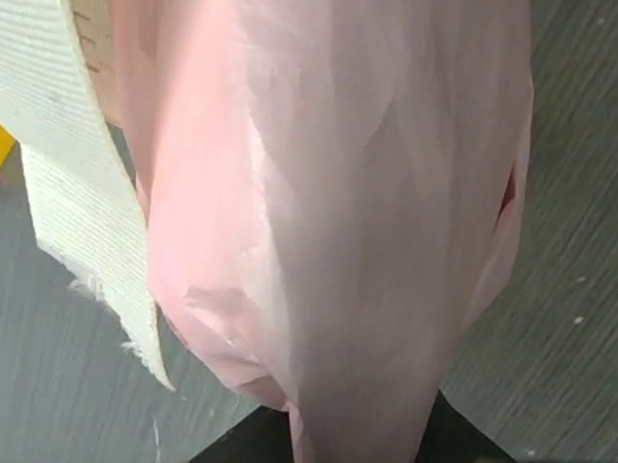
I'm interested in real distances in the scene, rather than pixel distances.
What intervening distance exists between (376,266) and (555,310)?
0.442 ft

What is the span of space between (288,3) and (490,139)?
3.0cm

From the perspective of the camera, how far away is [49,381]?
1.605 ft

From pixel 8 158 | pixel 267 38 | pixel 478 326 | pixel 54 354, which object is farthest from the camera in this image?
pixel 8 158

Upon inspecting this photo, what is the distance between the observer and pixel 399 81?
0.235 feet

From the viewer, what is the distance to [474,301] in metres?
0.089

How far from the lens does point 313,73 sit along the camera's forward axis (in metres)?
0.069

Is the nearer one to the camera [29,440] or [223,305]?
[223,305]

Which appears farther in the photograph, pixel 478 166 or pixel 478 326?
pixel 478 326

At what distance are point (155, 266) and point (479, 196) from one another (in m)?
0.040

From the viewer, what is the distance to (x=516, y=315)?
0.662 feet

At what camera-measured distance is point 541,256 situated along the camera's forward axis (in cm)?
19.4

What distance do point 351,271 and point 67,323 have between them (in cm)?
42.0

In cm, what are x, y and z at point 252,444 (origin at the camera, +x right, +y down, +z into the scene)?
(-0.7, 2.8, 8.9)

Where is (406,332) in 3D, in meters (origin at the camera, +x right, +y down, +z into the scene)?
(0.012, 0.012, 0.079)

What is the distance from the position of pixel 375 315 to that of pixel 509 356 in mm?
142

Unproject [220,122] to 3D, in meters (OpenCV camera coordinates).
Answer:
(-0.009, -0.011, 0.073)

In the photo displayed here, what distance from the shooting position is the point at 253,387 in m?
0.088

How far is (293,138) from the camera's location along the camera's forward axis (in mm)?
70

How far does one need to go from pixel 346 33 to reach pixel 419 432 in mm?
49

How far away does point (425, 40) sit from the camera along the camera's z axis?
7.3 cm

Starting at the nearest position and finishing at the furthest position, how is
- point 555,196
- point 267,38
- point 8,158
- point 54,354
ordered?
point 267,38
point 555,196
point 54,354
point 8,158
